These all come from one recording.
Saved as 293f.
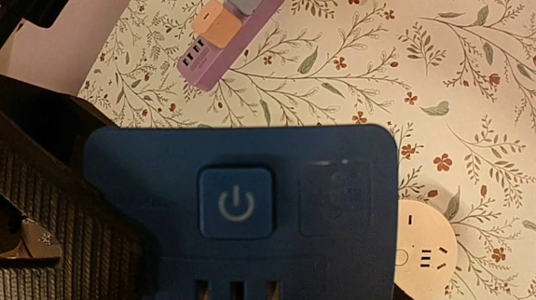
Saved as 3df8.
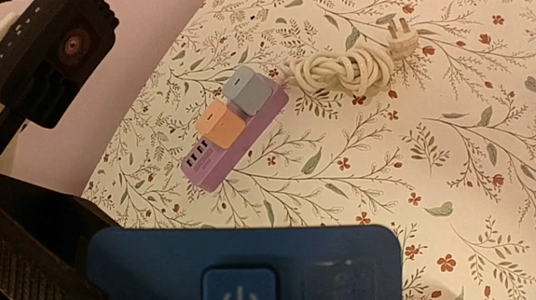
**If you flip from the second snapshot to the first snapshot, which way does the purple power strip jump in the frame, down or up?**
up

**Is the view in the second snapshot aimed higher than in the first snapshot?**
yes

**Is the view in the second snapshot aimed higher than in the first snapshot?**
yes

